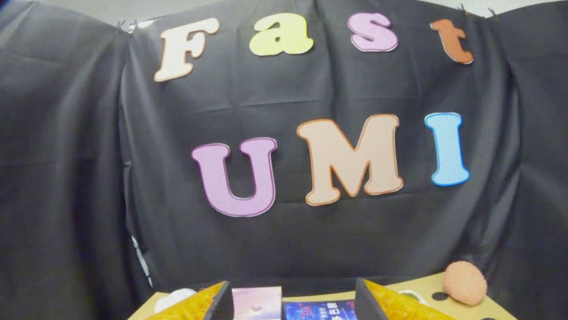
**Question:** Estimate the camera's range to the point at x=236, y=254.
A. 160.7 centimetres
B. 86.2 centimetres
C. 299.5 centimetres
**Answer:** B.

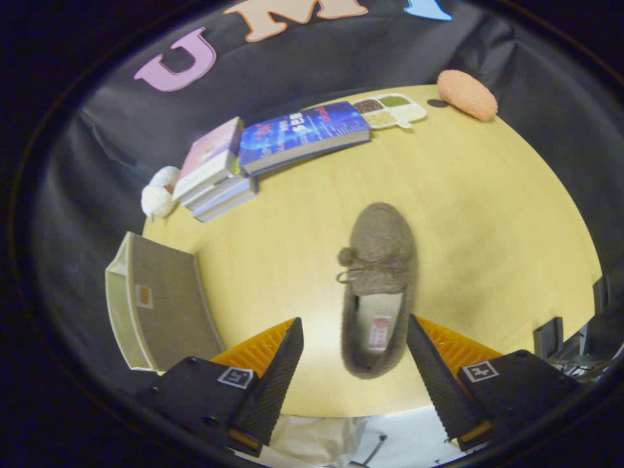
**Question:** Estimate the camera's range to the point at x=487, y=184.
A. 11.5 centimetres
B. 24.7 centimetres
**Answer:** B.

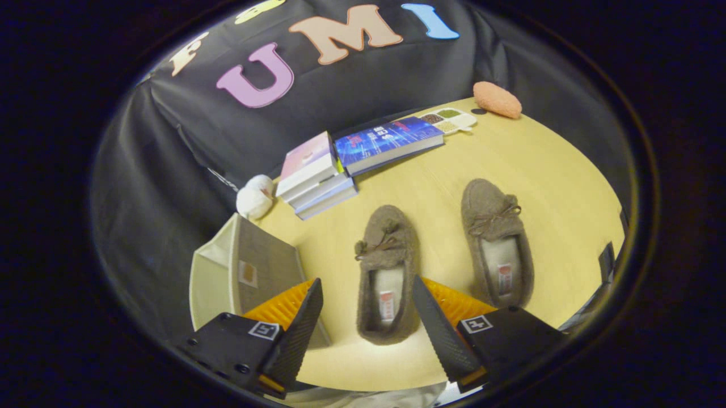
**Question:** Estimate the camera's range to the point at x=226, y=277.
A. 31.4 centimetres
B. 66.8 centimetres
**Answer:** A.

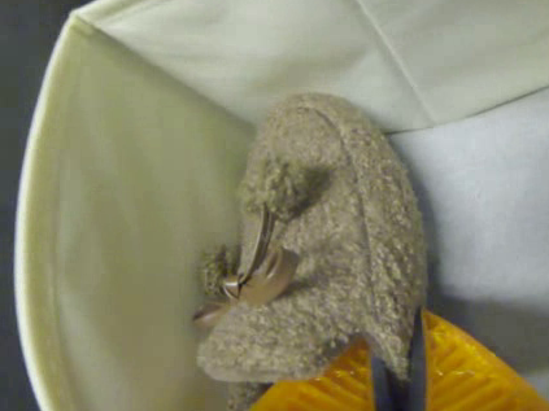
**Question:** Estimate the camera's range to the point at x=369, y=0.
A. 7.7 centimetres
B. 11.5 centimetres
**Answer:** B.

